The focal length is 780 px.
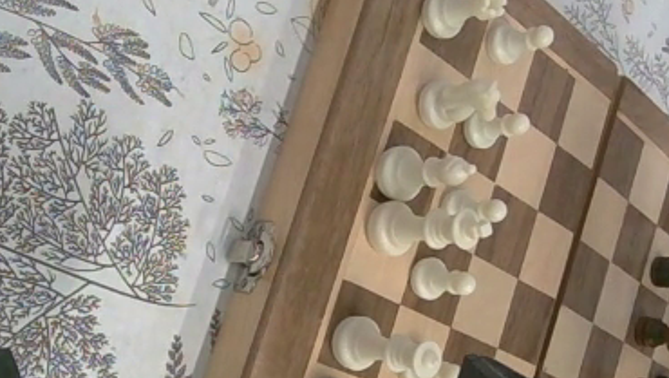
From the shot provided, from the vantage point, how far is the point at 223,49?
271 millimetres

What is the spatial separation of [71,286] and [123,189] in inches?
1.40

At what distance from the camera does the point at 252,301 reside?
26.0 centimetres

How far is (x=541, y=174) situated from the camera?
34.1 centimetres

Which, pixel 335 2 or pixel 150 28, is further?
pixel 335 2

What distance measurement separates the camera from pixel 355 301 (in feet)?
0.906

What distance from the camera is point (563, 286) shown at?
1.155 ft

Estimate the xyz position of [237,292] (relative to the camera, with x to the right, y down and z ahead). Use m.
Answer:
(-0.034, 0.036, 0.265)

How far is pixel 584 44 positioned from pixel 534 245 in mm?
92

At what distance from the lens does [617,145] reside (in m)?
0.377

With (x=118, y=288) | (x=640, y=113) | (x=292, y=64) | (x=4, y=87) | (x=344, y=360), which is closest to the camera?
(x=4, y=87)

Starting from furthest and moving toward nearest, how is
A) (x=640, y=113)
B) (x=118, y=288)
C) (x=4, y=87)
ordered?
1. (x=640, y=113)
2. (x=118, y=288)
3. (x=4, y=87)

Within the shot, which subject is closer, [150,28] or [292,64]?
[150,28]

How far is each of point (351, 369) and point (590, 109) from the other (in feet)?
0.562

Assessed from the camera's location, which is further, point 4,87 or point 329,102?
point 329,102

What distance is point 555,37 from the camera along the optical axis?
347 millimetres

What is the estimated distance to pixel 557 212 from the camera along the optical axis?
34.9 centimetres

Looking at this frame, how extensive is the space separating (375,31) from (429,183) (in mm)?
58

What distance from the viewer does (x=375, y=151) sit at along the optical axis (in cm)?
28.1

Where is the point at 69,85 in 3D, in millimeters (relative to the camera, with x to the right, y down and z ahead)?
(-81, -32, 235)

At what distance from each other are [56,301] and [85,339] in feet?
0.052

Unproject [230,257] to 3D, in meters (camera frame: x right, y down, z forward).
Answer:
(-0.037, 0.024, 0.269)

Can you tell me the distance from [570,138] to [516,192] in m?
0.043
